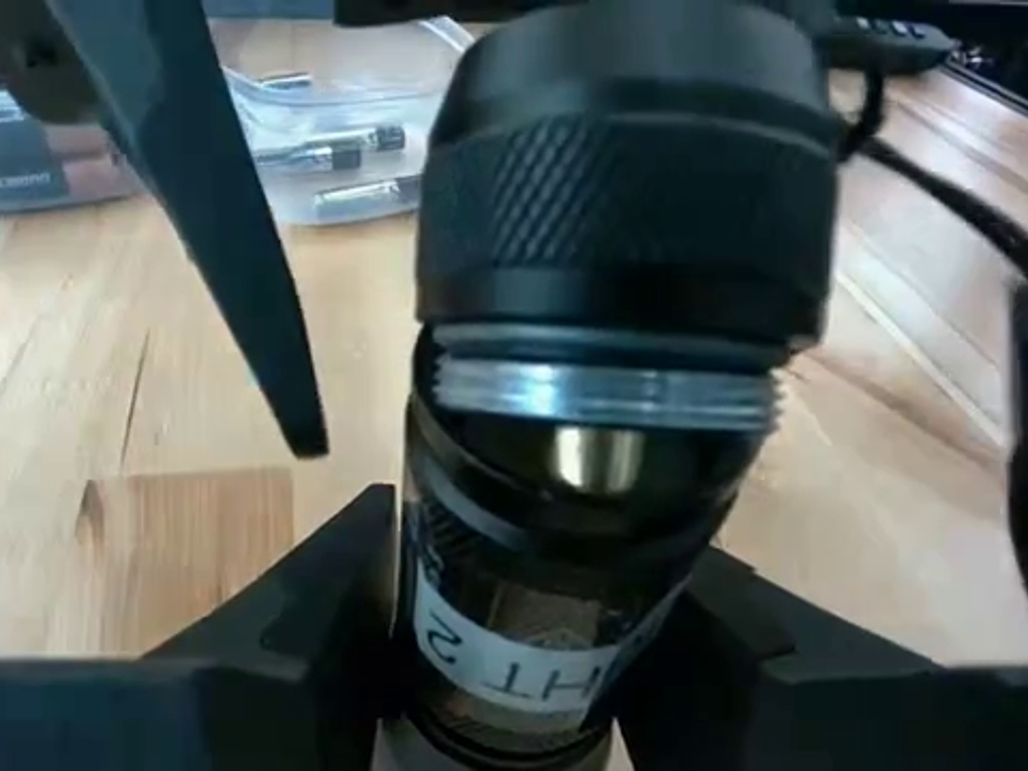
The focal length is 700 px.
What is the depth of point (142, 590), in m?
0.14
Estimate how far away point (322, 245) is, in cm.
22.7
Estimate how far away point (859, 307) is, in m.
0.22
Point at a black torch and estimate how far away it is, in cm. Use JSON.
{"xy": [628, 178], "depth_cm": 4.5}
